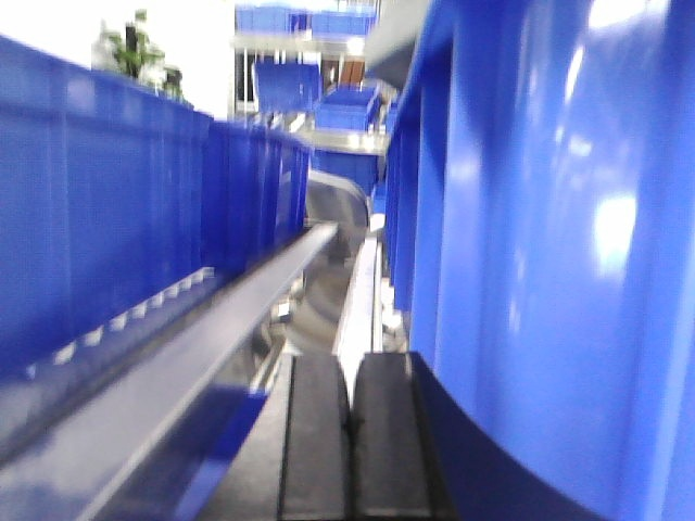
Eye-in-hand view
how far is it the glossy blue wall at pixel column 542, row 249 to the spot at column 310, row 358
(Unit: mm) roughly 86mm
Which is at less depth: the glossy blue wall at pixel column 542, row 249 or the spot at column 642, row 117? the spot at column 642, row 117
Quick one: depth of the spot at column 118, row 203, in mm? roughly 363mm
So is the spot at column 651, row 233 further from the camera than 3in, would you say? yep
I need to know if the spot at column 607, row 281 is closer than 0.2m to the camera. yep
